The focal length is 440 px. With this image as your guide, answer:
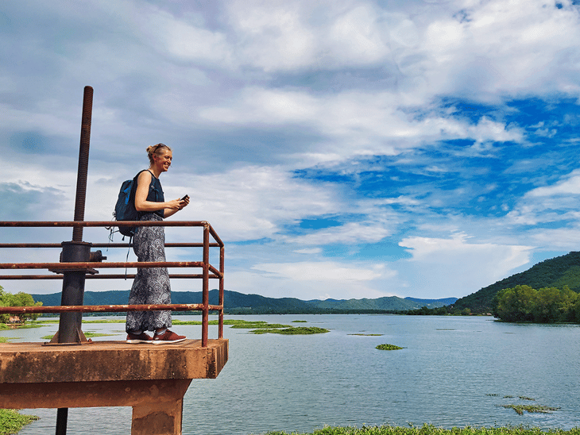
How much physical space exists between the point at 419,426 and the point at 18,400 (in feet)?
60.1

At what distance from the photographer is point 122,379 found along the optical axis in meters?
5.00

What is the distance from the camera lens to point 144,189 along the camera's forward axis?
6106 mm

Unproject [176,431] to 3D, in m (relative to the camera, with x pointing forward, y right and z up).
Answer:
(5.33, -1.40, -2.64)

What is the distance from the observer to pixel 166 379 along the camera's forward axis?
5283 millimetres

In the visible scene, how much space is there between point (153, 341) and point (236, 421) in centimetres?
1711

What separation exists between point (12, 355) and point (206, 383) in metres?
29.3

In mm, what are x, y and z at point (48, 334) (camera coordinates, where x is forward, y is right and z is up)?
(75796, -42278, -20582)

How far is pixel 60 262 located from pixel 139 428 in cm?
237

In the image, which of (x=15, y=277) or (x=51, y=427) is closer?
(x=15, y=277)

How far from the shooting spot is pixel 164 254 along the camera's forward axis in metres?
6.43

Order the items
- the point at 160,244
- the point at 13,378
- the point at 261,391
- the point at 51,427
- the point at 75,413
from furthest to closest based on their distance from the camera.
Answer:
the point at 261,391 > the point at 75,413 > the point at 51,427 > the point at 160,244 > the point at 13,378

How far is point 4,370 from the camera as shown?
16.3ft

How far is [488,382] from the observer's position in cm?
3296

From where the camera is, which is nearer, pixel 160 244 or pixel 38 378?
pixel 38 378

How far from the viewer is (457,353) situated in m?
52.7

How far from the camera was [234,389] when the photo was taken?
29.2 m

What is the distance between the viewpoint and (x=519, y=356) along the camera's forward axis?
1944 inches

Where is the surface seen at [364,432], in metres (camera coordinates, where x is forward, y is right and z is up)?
(14.77, 2.52, -7.31)

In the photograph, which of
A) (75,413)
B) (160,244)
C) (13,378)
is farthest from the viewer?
(75,413)

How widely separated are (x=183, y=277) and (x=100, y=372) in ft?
6.68

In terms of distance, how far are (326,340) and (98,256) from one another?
2828 inches

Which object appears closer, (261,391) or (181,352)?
(181,352)
